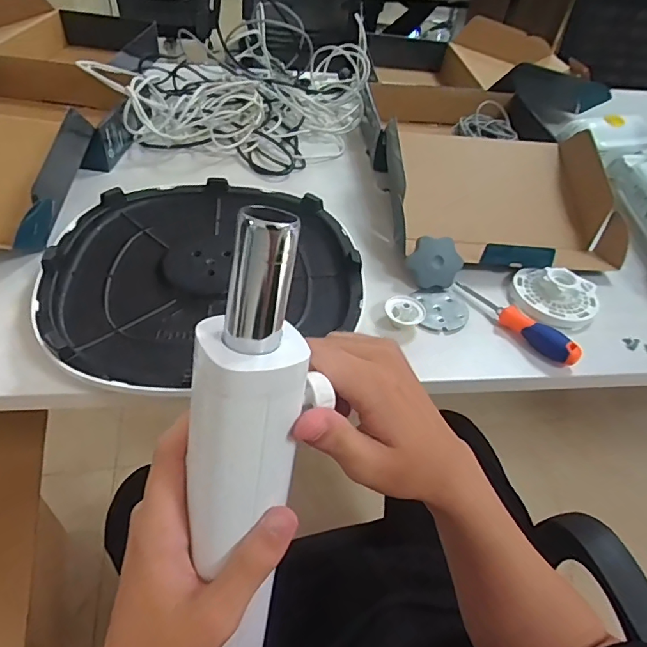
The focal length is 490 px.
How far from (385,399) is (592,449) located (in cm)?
145.2

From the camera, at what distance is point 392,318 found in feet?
2.026

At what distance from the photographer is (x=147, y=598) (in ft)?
0.757

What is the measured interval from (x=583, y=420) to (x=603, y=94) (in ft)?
2.925

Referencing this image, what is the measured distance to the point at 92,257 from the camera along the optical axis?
0.647 meters

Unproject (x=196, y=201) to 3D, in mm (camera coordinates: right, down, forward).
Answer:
(-195, -188, 750)

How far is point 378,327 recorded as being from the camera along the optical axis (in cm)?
61.5

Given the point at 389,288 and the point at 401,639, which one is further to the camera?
the point at 389,288

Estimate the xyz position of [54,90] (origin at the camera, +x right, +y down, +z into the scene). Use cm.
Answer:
(-54.4, -47.2, 98.6)

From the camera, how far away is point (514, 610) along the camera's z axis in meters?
0.333

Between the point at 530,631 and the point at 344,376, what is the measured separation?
25.2cm

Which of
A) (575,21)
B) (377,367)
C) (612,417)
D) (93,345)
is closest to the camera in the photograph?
(377,367)

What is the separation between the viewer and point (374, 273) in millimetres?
669

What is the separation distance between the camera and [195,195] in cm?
75.3

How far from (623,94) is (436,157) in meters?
0.487

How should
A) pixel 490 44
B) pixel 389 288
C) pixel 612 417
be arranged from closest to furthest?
pixel 389 288 < pixel 490 44 < pixel 612 417

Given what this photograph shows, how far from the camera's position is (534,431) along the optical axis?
1472 mm

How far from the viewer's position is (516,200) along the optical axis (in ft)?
2.800

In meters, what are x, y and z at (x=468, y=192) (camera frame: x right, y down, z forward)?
(0.272, -0.246, 0.915)

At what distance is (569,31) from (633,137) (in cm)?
111.0

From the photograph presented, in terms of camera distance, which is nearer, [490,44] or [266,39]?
[266,39]

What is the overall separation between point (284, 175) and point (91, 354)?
492 mm

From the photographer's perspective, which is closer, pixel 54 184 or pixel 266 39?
pixel 54 184
